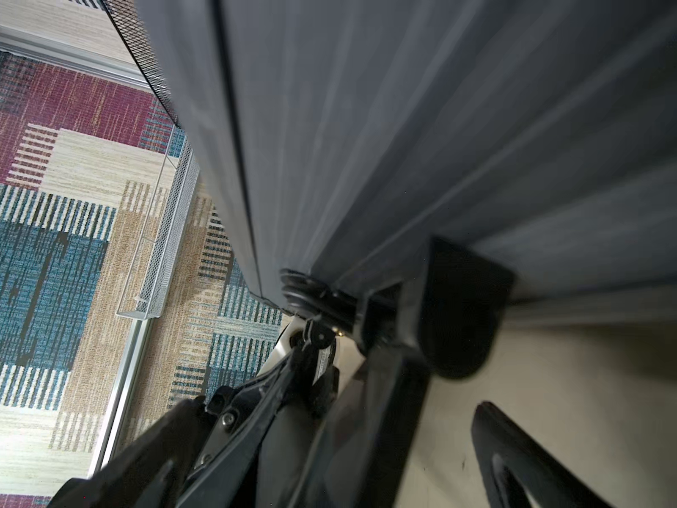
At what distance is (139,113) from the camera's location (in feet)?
2.194

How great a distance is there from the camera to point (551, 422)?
119 mm

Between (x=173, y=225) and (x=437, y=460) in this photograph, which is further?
(x=173, y=225)

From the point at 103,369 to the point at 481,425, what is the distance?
0.748 m

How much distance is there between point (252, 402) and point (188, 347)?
554 mm

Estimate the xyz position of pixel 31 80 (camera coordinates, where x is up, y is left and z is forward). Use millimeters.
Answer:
(362, 686, 627)

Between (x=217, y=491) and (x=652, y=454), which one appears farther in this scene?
(x=217, y=491)

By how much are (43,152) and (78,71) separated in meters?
0.194

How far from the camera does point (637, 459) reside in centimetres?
9.1

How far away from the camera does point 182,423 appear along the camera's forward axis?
3.37 inches

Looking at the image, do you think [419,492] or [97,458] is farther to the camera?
[97,458]

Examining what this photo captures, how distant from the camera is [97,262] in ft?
2.001

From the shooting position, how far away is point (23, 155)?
0.605m

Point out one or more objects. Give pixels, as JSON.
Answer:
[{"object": "grey case", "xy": [374, 132]}]

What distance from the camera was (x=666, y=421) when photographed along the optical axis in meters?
0.087

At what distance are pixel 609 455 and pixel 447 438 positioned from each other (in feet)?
0.312

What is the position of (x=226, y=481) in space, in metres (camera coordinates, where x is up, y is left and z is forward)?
(-0.092, 0.049, 0.125)

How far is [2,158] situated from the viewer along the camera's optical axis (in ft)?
1.956
